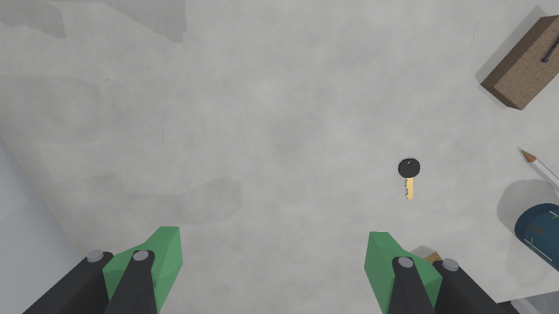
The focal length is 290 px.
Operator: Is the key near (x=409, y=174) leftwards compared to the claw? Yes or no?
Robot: No.
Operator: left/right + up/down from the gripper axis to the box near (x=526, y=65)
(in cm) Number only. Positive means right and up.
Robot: 22.6, 6.6
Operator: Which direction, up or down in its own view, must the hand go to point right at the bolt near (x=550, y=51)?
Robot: up
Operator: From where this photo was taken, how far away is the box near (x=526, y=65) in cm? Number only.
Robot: 26.0
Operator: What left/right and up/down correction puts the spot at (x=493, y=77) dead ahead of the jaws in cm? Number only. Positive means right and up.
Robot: 20.7, 5.5
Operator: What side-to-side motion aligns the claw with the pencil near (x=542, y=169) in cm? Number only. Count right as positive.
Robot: 28.5
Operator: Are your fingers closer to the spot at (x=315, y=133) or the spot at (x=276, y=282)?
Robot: spot at (x=315, y=133)
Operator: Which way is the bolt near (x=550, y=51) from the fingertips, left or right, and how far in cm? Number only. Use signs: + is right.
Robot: 24.1
